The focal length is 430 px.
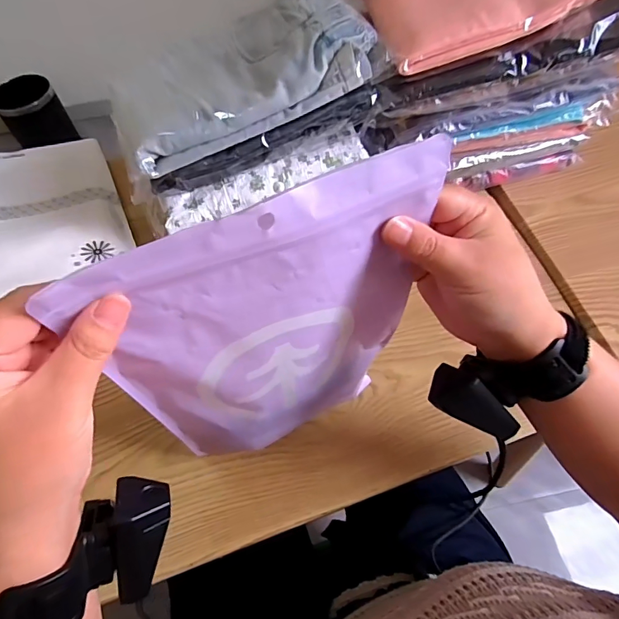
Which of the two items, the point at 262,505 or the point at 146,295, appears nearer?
the point at 146,295

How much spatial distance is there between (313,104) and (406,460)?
367mm

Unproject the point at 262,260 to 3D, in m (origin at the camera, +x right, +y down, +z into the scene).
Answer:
(-0.022, -0.023, 0.206)

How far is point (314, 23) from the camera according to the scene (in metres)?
0.454

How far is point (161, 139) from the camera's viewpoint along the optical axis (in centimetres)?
42.9

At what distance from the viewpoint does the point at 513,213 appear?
1.912ft

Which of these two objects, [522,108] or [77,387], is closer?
[77,387]

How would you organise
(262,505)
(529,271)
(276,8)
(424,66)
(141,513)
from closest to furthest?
(141,513) → (529,271) → (262,505) → (424,66) → (276,8)

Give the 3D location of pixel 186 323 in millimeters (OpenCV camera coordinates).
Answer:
(-64, 8, 221)

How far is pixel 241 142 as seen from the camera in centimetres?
44.1

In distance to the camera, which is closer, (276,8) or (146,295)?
(146,295)

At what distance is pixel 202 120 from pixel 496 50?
308mm

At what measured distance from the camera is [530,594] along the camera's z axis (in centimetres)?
24.5

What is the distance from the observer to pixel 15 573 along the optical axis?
18.0 centimetres

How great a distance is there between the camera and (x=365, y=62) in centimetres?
43.8

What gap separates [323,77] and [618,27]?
32.6 centimetres

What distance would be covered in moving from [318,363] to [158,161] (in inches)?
10.85

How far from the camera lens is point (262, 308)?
8.96 inches

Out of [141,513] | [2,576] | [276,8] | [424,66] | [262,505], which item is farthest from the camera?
[276,8]

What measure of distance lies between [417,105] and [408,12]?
92mm

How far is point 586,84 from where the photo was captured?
500 millimetres

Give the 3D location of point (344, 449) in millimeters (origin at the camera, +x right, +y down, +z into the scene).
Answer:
(35, 144, 431)

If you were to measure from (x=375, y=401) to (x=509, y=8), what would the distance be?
410mm
